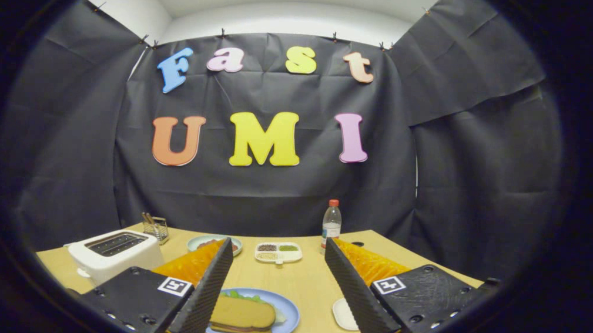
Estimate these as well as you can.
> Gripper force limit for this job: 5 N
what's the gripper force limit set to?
5 N
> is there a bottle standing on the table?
Yes, there's a bottle near the back of the table.
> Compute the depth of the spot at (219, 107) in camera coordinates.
About 927 millimetres.
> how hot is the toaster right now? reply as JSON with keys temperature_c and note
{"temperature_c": null, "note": "can't tell the temperature from a photo"}
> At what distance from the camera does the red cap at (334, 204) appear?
About 619 millimetres.
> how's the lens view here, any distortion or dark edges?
wide fisheye view, dark corners
